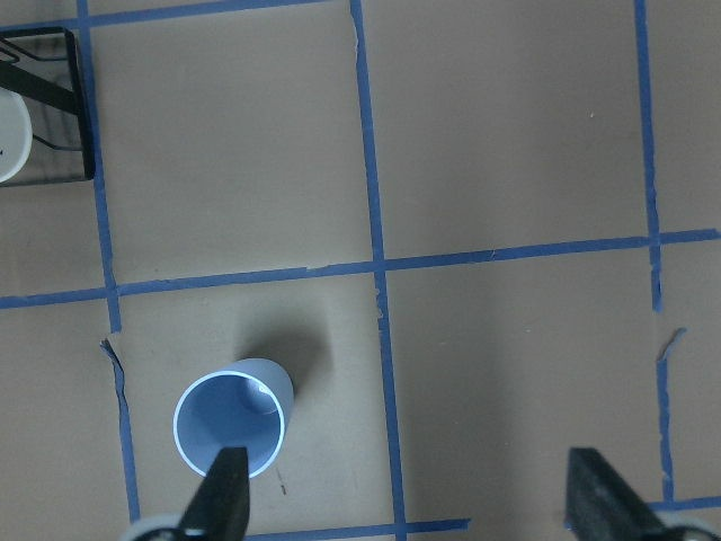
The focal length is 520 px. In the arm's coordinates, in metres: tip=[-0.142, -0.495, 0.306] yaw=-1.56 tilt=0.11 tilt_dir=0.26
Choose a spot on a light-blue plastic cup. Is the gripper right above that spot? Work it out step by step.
Light-blue plastic cup: at (239, 406)
Spot straight below the gripper: (390, 334)
Offset right in the picture ≈ -0.136 m
Offset up in the picture ≈ -0.062 m
Picture right, in the arm's axes = (cos(yaw), sin(yaw)) = (cos(-1.56), sin(-1.56)) = (0.011, -1.000)
Picture up, in the arm's axes = (-sin(yaw), cos(yaw)) = (1.000, 0.011)
Move = offset right · picture right + offset up · picture up = -0.136 · (0.011, -1.000) + (-0.062) · (1.000, 0.011) = (-0.063, 0.135) m
Target = tip + move = (-0.142, -0.495) + (-0.063, 0.135) = (-0.205, -0.360) m
Length of the move = √((-0.063)² + 0.135²) = 0.149 m
Lined up (within 0.02 m)? 0.149 ≥ 0.02, so no
